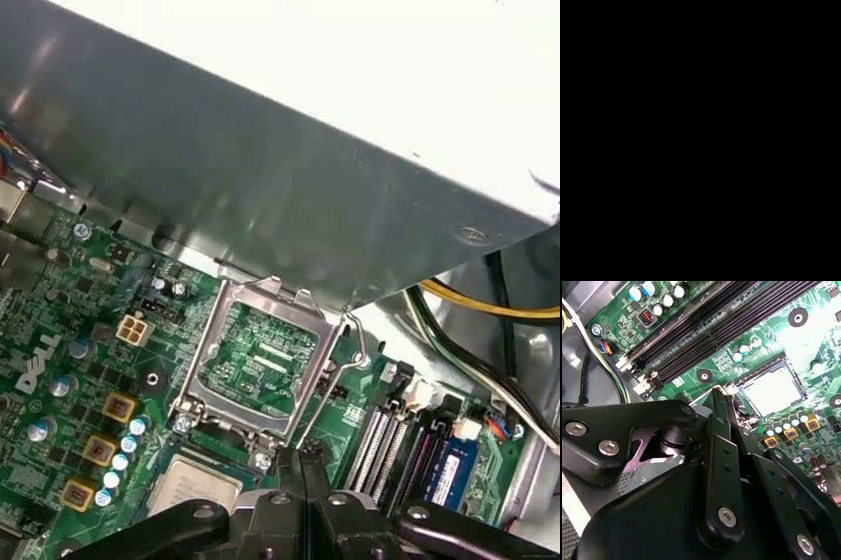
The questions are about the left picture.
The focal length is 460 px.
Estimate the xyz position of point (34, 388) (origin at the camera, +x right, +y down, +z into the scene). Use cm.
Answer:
(-10.2, 4.5, 18.7)

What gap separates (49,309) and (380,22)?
0.581 ft

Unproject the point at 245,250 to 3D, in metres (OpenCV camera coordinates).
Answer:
(-0.012, -0.011, 0.164)

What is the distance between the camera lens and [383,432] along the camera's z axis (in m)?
0.190

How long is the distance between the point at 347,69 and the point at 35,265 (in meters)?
0.168

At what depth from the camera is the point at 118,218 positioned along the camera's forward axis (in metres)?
0.208

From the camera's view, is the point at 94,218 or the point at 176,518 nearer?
the point at 176,518

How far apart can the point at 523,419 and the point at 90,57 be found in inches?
8.07

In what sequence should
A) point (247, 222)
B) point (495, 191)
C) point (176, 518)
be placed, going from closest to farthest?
point (495, 191) → point (176, 518) → point (247, 222)

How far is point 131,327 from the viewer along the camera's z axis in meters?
0.188

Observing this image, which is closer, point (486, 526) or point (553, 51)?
point (553, 51)

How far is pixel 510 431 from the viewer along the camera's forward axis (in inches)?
7.47

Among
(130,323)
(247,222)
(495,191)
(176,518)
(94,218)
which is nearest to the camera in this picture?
(495,191)

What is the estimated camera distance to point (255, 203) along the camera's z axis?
10.9 cm

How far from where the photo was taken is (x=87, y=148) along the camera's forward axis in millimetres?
127

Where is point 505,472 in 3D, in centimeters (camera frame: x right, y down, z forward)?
(9.6, 8.1, 19.4)

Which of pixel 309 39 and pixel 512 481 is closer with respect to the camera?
pixel 309 39

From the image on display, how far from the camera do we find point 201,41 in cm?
6.2

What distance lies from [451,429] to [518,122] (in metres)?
0.147

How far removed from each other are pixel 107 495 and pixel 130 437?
23mm

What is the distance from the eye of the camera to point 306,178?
8.2cm

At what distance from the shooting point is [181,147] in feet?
0.311

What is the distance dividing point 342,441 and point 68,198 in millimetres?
163
